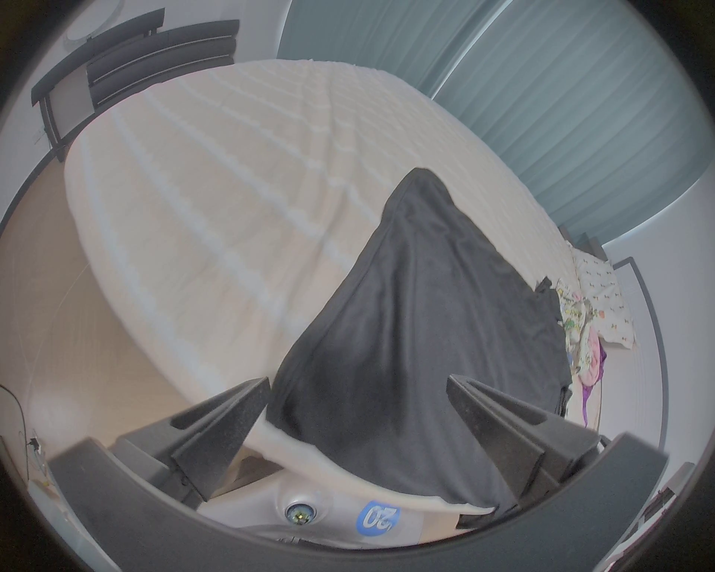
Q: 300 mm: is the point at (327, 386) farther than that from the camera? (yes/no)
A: No.
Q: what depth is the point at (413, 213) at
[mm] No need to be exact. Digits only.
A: 245
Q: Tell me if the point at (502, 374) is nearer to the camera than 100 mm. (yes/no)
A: No.
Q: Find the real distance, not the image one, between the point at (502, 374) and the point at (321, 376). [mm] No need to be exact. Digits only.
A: 243
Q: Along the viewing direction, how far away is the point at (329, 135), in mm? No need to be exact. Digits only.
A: 251
